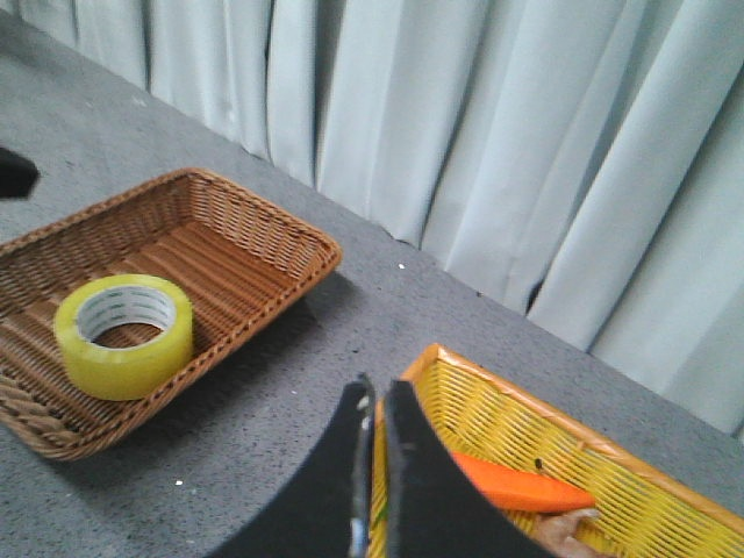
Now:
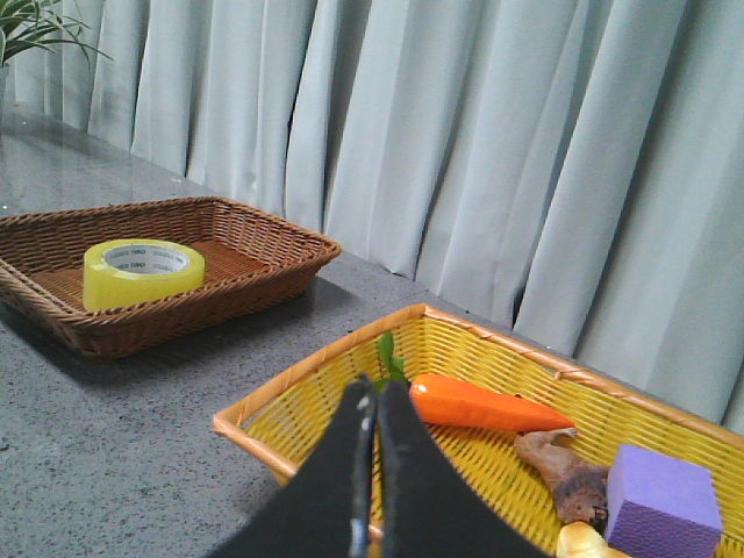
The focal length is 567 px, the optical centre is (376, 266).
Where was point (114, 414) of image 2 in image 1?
[121, 533]
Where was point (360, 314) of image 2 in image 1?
[365, 319]
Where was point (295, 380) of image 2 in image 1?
hidden
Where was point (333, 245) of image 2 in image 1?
[332, 250]
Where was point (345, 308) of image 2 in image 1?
[349, 311]
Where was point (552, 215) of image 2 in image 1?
[583, 219]
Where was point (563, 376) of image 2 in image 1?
[587, 446]
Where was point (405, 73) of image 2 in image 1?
[412, 20]
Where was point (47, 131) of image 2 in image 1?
out of view
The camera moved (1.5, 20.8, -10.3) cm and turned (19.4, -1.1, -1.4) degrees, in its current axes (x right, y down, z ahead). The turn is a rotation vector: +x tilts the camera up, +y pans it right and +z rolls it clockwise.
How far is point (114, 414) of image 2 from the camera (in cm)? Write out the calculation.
In image 1: (121, 533)
Lens distortion: small
Corrected for the turn = (121, 533) rotated by (-19.4, 1.1, 1.4) degrees = (58, 812)
Disparity in y = 812 - 414 = 398 px
Pixels from centre = 812 - 266 = 546 px
Depth = (focal length * move down - pixels from centre * move ahead) / disparity = (567 * 20.8 - 546 * (-10.3)) / 398 = (11793.6 - (-5623.8)) / 398 = 17417.4 / 398 = 43.8 cm
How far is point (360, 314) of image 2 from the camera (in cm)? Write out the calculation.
In image 1: (365, 319)
Lens distortion: small
Corrected for the turn = (365, 319) rotated by (-19.4, 1.1, 1.4) degrees = (372, 527)
Disparity in y = 527 - 314 = 213 px
Pixels from centre = 527 - 266 = 261 px
Depth = (focal length * move down - pixels from centre * move ahead) / disparity = (567 * 20.8 - 261 * (-10.3)) / 213 = (11793.6 - (-2688.3)) / 213 = 14481.9 / 213 = 68.0 cm
